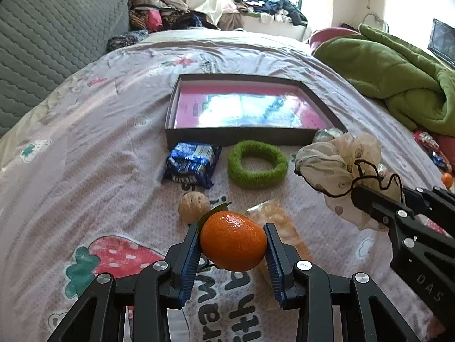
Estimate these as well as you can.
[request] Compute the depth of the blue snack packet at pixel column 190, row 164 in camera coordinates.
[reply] Roughly 21.6 cm
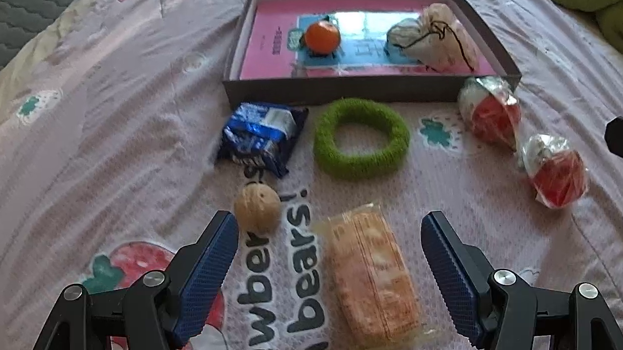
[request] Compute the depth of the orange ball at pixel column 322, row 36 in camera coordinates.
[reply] Roughly 31.5 cm
